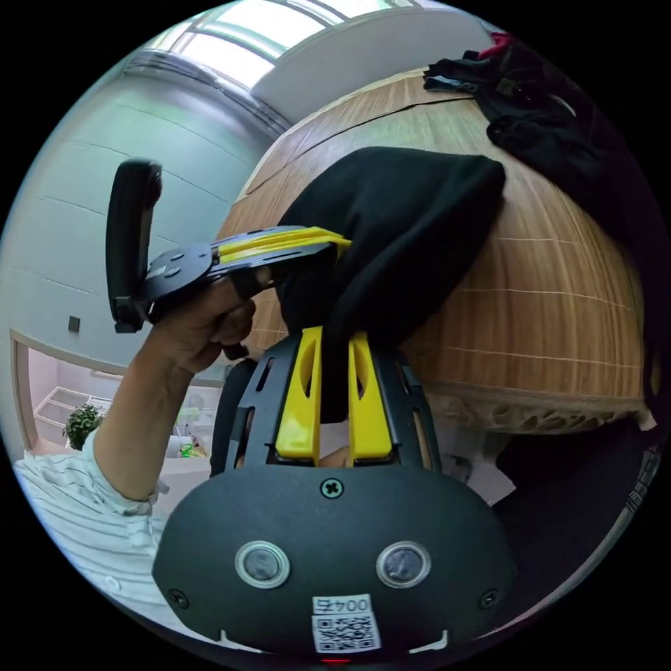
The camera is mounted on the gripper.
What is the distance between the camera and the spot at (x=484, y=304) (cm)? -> Somewhere near 20.6 centimeters.
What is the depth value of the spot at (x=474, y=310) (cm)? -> About 21.3 centimeters.
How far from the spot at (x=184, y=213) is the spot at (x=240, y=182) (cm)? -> Somewhere around 76.0 centimeters.
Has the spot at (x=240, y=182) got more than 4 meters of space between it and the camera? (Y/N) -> N
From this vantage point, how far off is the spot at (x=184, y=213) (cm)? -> The spot at (x=184, y=213) sits about 130.6 centimeters away.
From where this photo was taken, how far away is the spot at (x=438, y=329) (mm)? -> It's 236 millimeters away.
